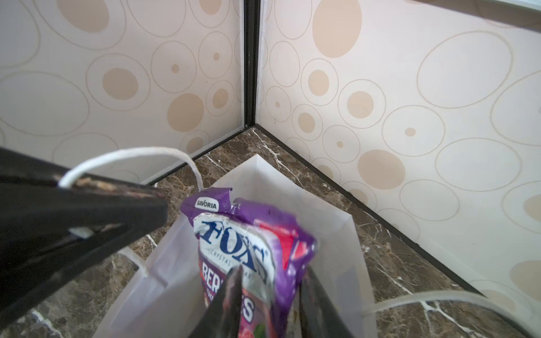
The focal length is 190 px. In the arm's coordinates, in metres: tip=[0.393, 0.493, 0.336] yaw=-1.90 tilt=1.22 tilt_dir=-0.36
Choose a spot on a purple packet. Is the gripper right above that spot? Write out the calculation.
Purple packet: pixel (248, 234)
Where the gripper would land: (270, 275)
Offset right in the picture ≈ -0.011 m
Offset up in the picture ≈ 0.012 m
Picture right, in the arm's axes = (cos(yaw), sin(yaw)) = (cos(-1.90), sin(-1.90)) = (-0.323, -0.946)
Picture up, in the arm's axes = (-sin(yaw), cos(yaw)) = (0.946, -0.323)
Move = offset right · picture right + offset up · picture up = -0.011 · (-0.323, -0.946) + 0.012 · (0.946, -0.323) = (0.015, 0.007) m
Target = tip + move = (0.393, 0.493) + (0.015, 0.007) = (0.408, 0.500) m
Length of the move = √(0.015² + 0.007²) = 0.017 m
Lined up (within 0.02 m)? 0.017 < 0.02, so yes
